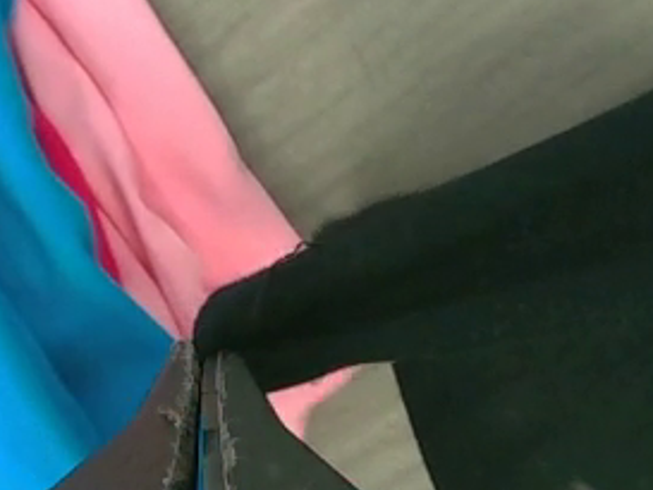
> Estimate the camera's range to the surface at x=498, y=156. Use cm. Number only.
24.6
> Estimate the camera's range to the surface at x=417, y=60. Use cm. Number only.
25.2
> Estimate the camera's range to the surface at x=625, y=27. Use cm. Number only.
23.4
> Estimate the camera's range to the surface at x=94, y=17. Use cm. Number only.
27.0
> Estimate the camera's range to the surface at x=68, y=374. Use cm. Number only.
20.0
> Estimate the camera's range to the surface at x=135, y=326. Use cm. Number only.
20.9
